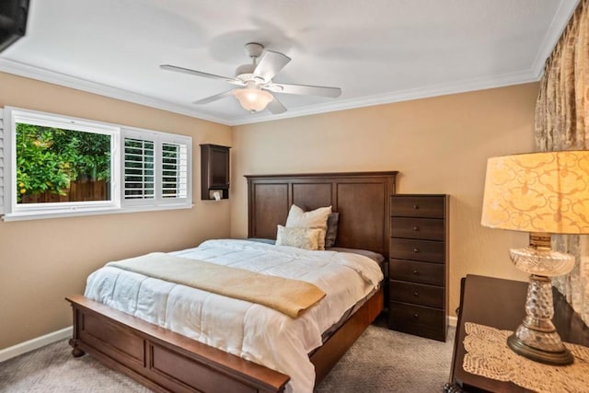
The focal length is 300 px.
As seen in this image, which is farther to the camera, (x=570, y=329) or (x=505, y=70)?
(x=505, y=70)

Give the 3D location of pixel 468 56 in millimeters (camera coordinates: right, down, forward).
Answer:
(1460, -1171, 2541)

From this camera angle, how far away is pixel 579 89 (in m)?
1.63

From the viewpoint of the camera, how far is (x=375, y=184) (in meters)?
3.59

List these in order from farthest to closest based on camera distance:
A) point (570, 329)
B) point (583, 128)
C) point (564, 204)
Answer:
point (583, 128) → point (570, 329) → point (564, 204)

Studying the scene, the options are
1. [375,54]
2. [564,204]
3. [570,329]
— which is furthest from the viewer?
[375,54]

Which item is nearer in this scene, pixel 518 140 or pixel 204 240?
pixel 518 140

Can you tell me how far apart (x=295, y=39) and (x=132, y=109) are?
91.6 inches

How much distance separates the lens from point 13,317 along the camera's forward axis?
8.74 ft

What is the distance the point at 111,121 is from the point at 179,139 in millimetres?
855

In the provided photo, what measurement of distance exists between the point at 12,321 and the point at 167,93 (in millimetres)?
2630

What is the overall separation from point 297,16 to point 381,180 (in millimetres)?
2134

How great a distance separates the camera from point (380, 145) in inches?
144

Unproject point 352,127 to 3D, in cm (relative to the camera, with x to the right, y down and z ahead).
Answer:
(73, -87, 383)

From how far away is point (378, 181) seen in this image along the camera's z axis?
3572mm

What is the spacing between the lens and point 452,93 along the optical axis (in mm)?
3230

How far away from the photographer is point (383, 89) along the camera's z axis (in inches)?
133

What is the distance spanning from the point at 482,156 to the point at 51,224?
430 cm

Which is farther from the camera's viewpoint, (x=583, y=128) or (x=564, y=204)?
(x=583, y=128)

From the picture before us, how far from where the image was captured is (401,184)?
11.5ft

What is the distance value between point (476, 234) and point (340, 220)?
4.83 ft

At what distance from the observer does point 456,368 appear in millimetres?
1026

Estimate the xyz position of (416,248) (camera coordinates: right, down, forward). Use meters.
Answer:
(1.21, 0.51, 3.01)
